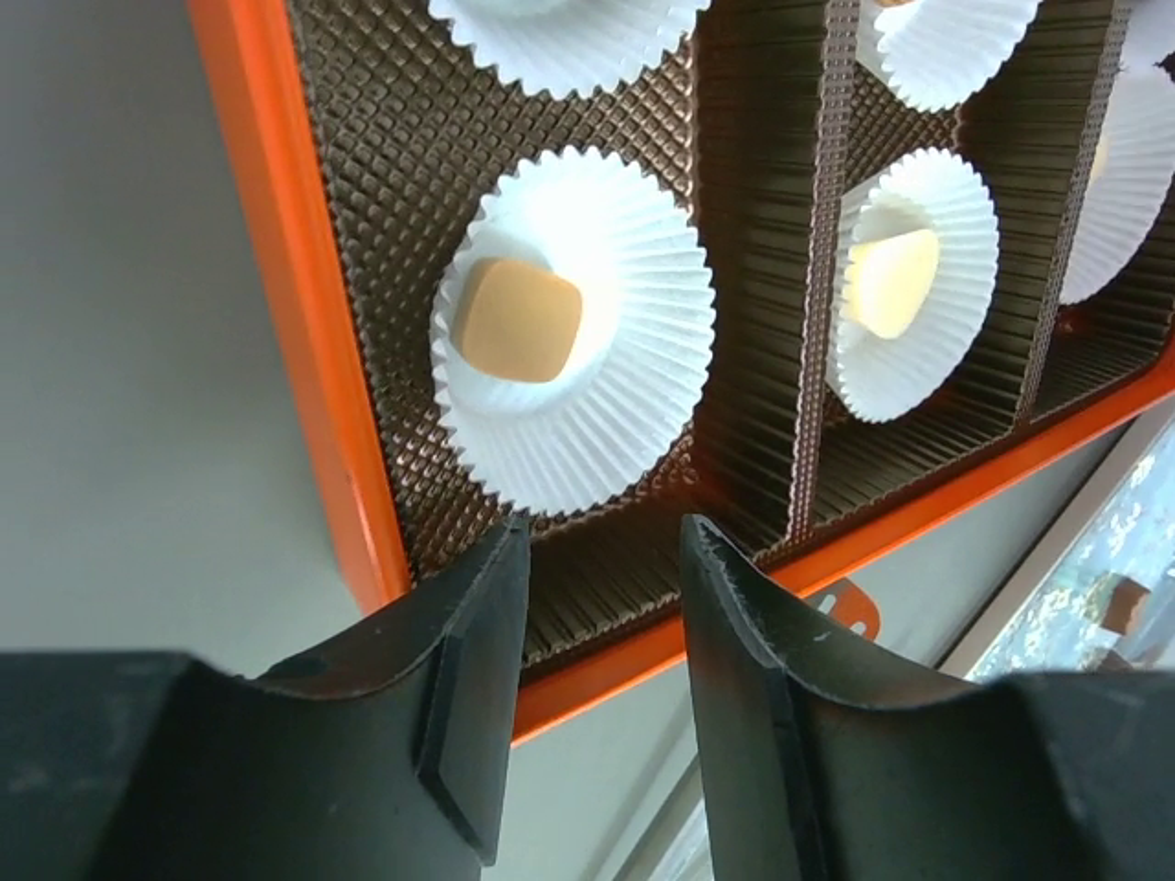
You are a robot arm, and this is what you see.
**Question:** After rotating the image a quarter turn to the right, would the tan chocolate located at [520, 318] sit below or above the cream chocolate located at [895, 279]?
A) below B) above
**Answer:** B) above

**Question:** To slide the cream chocolate located at [895, 279] toward the centre of the photo, which side of it should I push, left or right?
A) right B) left
**Answer:** A) right

**Question:** In standard image coordinates, where y grows downward, which of the white paper cup or the cream chocolate located at [895, 279] has the smaller y value?
A) the white paper cup B) the cream chocolate
**Answer:** B) the cream chocolate

